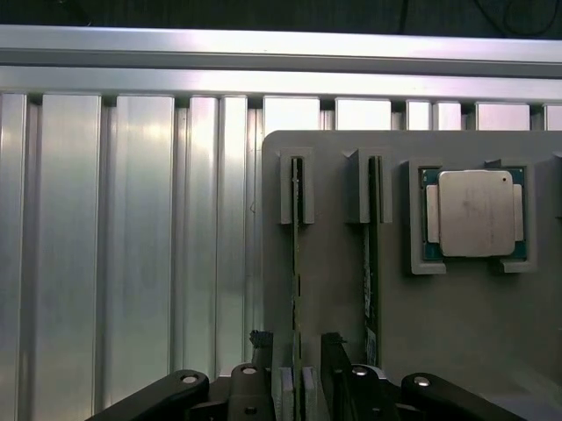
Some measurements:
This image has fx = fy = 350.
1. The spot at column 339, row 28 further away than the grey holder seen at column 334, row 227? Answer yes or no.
Yes
